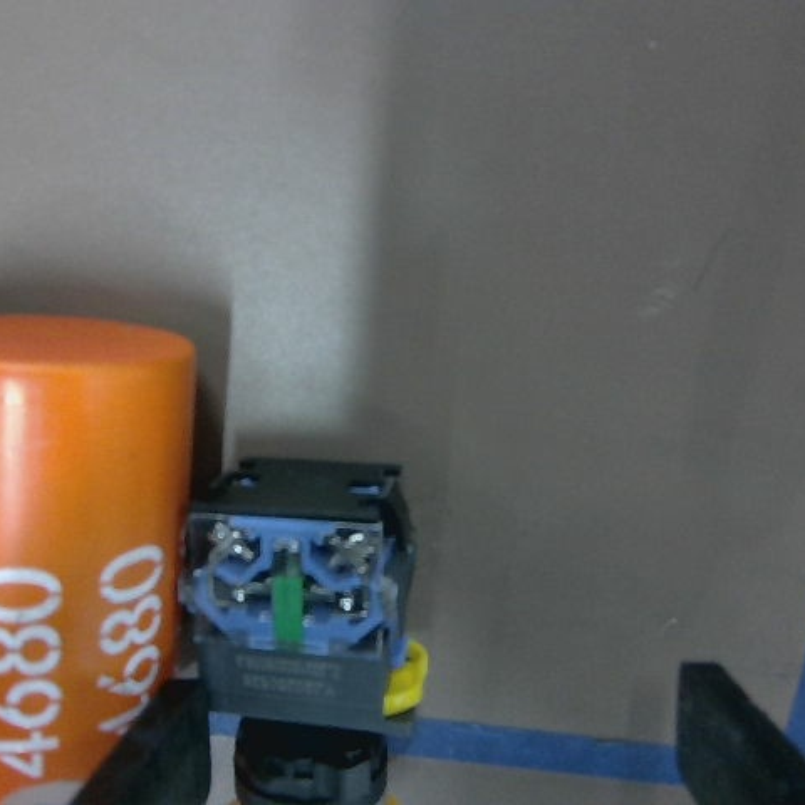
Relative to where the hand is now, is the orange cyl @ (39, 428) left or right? left
